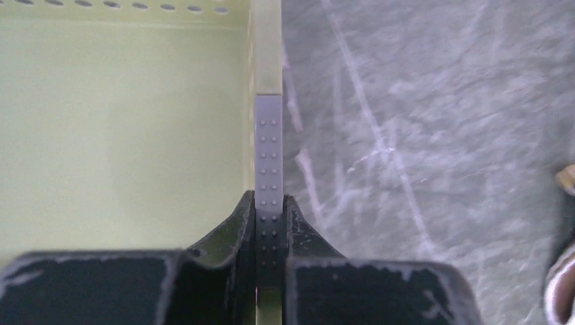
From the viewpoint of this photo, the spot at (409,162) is 21.6 cm away.
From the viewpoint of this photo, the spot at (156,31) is 18.7 cm away.
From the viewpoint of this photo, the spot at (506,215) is 22.8 cm away.
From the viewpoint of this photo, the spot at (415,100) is 21.3 cm away.
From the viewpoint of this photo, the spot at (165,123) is 19.1 cm away.
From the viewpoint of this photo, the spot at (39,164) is 18.3 cm away.
